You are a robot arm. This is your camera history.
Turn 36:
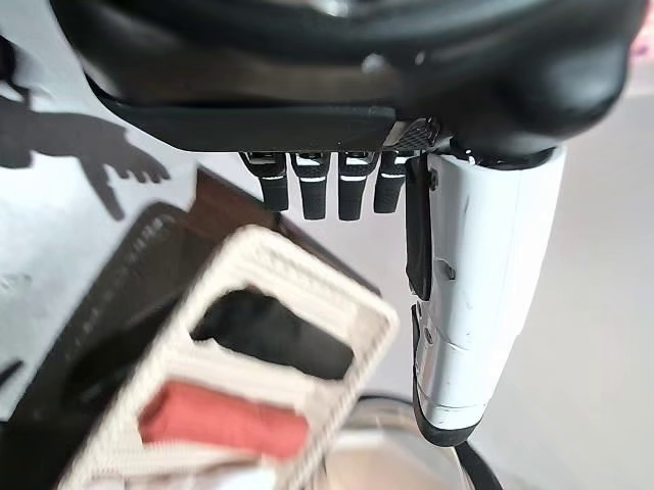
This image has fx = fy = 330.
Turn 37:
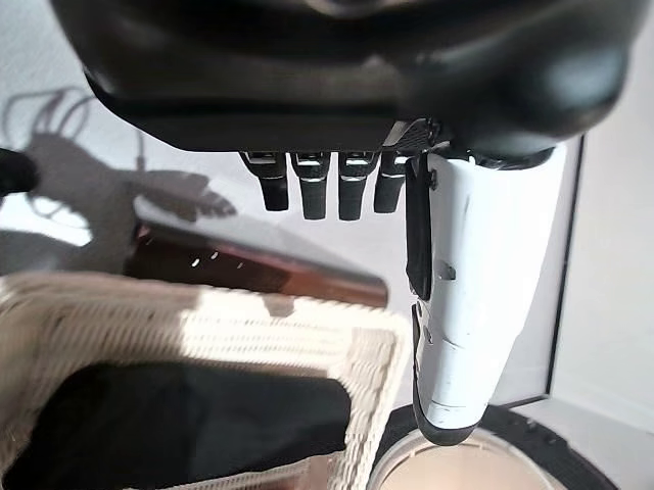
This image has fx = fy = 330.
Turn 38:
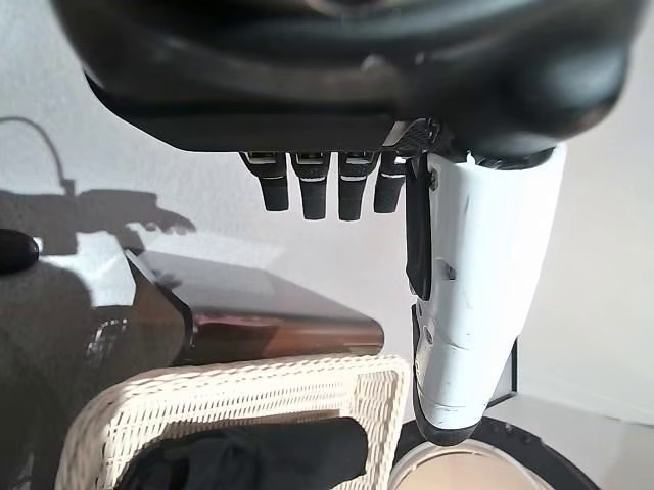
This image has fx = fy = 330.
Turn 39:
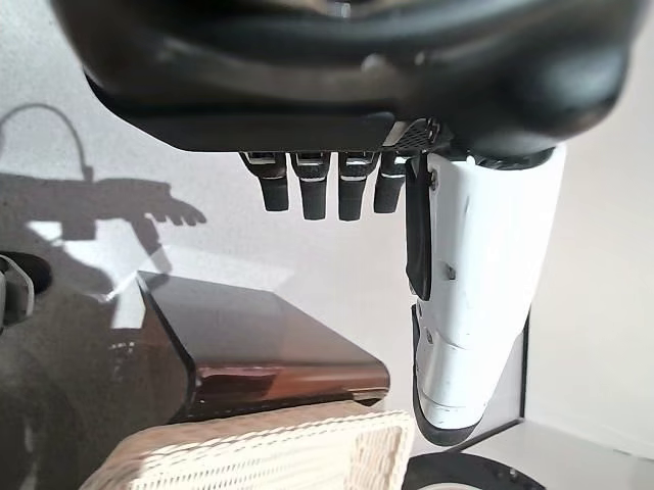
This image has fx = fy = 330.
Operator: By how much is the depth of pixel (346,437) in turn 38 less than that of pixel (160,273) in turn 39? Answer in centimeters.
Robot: 21.9 cm
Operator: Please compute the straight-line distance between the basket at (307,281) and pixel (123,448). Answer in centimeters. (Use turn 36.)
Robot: 21.8 cm
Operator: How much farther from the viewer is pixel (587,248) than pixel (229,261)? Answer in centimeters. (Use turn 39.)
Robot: 65.6 cm
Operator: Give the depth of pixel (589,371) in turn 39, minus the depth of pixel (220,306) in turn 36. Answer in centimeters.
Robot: 103.6 cm
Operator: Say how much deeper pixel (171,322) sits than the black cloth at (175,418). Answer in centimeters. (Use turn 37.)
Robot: 4.5 cm
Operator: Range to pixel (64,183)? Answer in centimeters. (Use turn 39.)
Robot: 48.6 cm
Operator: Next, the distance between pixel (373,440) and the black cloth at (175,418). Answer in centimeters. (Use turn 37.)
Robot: 21.8 cm
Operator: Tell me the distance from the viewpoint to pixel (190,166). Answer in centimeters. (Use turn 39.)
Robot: 59.8 cm
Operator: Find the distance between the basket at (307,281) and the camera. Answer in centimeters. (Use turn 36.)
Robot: 38.4 cm
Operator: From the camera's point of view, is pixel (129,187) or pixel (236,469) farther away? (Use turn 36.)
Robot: pixel (129,187)
